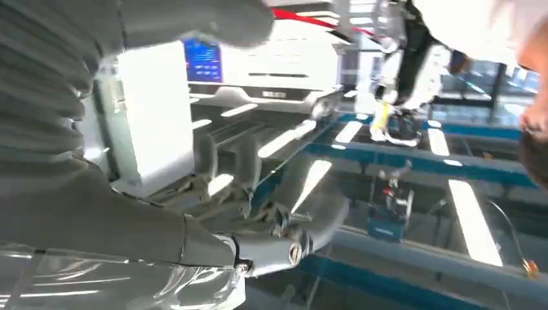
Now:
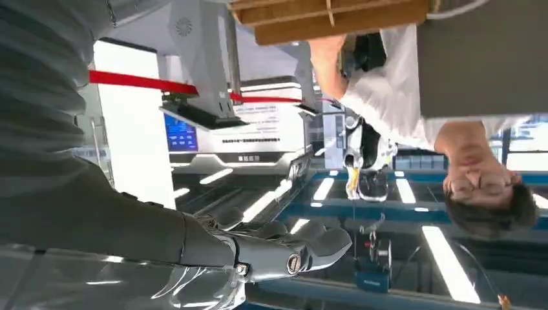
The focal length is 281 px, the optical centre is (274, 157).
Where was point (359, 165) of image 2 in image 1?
[391, 99]
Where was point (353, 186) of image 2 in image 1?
[379, 126]
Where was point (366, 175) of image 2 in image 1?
[398, 114]
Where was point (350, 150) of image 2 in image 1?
[383, 80]
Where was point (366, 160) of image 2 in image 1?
[400, 95]
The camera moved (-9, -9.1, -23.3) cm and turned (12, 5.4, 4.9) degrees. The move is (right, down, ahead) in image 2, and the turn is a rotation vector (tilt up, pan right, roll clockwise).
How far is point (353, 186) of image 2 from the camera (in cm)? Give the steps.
Match in image 1: (379, 126)
Lens distortion: small
With the camera's turn undone = (379, 126) rotated by (-12, -5.4, -4.9) degrees = (349, 178)
Disparity in y = 178 - 186 = -8 px, too small to triangulate
Depth ≈ 214.8 cm
